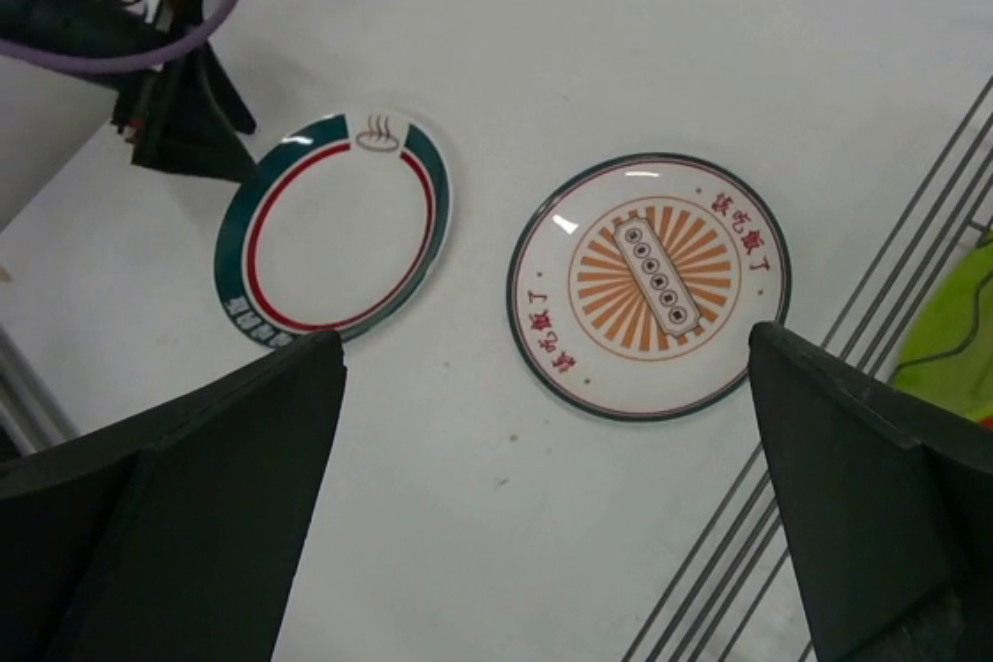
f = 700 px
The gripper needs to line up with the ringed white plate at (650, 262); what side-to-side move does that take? That's 0.058 meters to the right.
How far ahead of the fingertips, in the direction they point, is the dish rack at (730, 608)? Estimated 0.010 meters.
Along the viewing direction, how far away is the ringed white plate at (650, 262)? I'd say 0.454 meters.
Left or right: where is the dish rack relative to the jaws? From what I can see, right.
